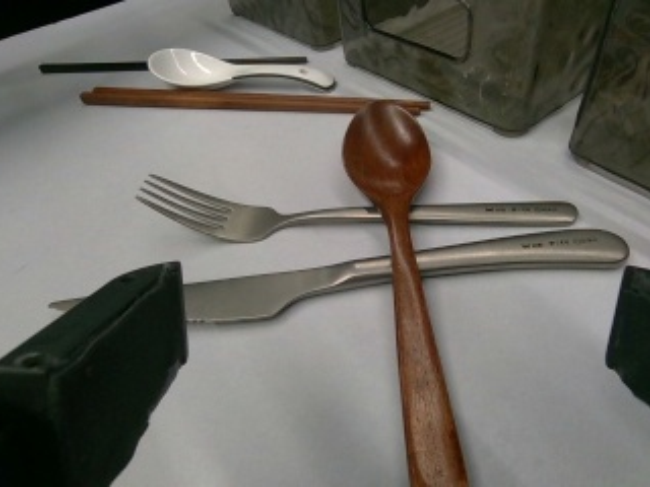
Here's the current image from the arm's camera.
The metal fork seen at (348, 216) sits 19.6 centimetres from the camera.
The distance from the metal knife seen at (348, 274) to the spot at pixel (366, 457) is 6.7 centimetres.
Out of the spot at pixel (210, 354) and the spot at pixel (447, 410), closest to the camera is the spot at pixel (447, 410).
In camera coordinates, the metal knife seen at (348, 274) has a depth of 17.3 centimetres.
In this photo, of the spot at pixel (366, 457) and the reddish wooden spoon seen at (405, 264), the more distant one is the reddish wooden spoon seen at (405, 264).
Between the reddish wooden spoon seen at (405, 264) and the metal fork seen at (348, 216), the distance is 4.1 centimetres.
